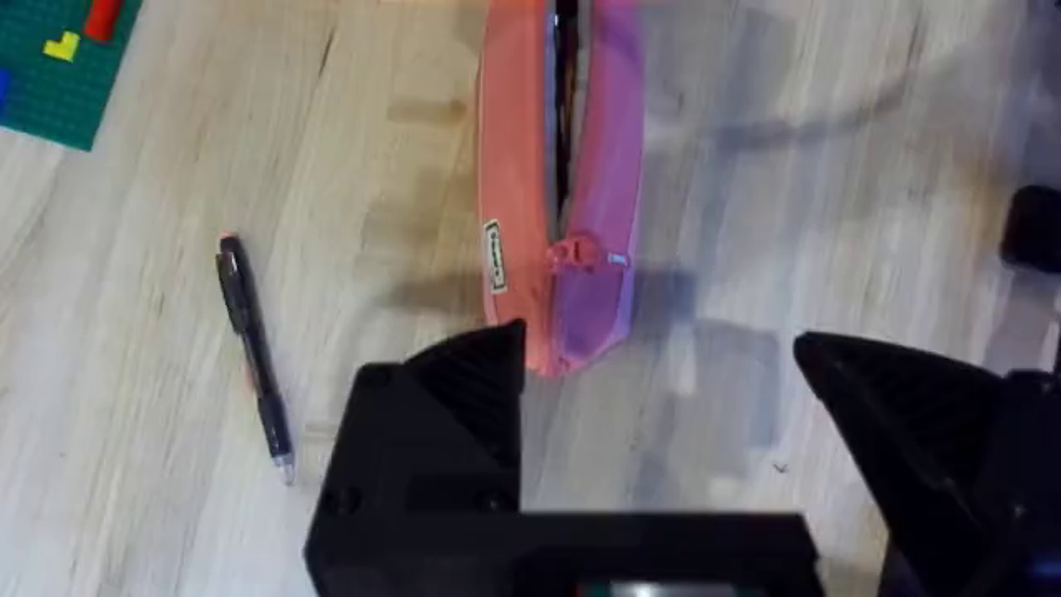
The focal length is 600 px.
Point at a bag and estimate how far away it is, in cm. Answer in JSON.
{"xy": [564, 216], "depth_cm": 26.3}
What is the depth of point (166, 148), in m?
0.36
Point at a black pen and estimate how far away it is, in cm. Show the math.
Pixel: (254, 359)
Opposite edges: (225, 236), (285, 481)
Size in pixels = sqrt((285 - 225)^2 + (481 - 236)^2) = 252 px
Real size: about 14.3 cm
Depth = focal length * real size / size in pixels = 600 * 14.3 / 252 = 34.0 cm
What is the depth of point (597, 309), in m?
0.29
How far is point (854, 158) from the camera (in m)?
0.35
